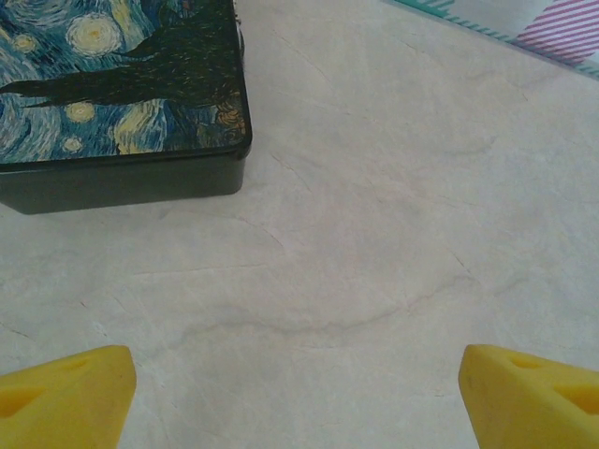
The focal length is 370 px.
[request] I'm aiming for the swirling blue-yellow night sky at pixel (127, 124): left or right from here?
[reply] left
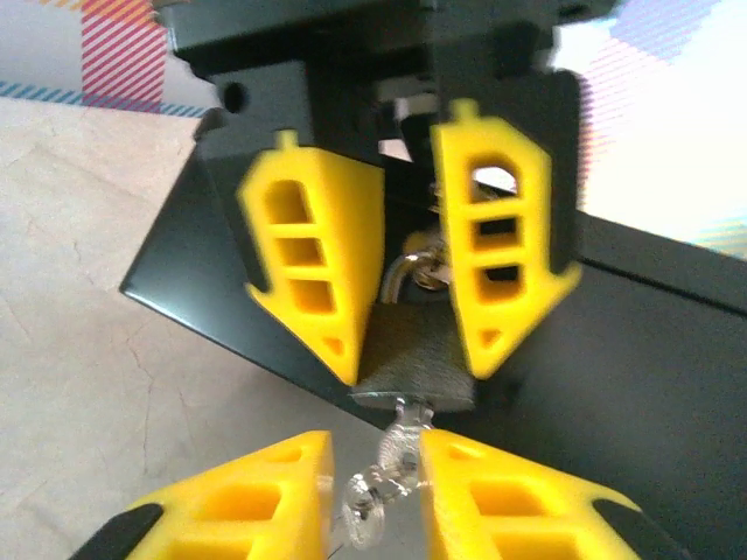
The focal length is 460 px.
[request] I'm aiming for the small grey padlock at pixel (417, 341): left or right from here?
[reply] right
